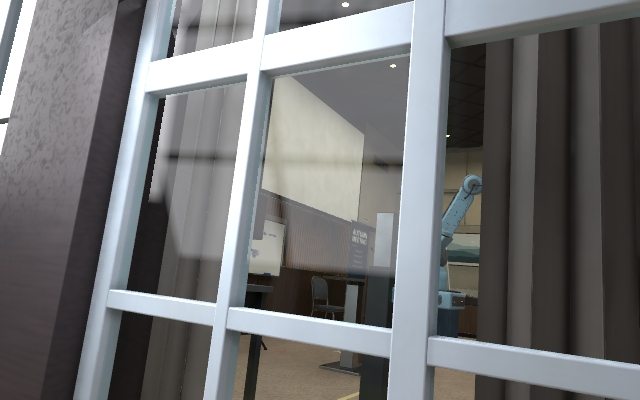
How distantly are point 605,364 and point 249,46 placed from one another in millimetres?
1023

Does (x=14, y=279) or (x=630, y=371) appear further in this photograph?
(x=14, y=279)

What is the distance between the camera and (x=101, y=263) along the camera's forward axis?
1294mm

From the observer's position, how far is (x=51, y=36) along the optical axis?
1530 mm

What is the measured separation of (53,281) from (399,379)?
0.974 m

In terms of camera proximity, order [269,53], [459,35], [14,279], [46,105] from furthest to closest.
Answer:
[46,105] > [14,279] > [269,53] > [459,35]

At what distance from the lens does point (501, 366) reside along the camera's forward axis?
74.0 cm

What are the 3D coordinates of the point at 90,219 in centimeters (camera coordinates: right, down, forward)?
(-65.1, 5.5, 128.5)

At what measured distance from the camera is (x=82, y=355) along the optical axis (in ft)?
4.109

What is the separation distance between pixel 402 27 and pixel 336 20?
173mm

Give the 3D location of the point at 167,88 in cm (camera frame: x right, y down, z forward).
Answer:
(-44.4, -32.5, 131.9)

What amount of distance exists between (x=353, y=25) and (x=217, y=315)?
2.411 ft

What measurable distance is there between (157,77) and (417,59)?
31.72 inches

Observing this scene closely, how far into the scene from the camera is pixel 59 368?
1207mm

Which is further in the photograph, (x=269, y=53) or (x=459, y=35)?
(x=269, y=53)

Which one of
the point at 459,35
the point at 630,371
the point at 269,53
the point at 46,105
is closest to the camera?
the point at 630,371

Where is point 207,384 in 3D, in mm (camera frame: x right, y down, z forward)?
(-254, 416, 1021)

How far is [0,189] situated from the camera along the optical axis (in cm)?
148.6

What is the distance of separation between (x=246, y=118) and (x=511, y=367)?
2.598 feet

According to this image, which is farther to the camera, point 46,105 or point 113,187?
point 46,105

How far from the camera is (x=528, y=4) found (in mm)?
841

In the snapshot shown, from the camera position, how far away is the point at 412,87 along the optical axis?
3.022ft

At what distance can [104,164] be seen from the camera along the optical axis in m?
1.324
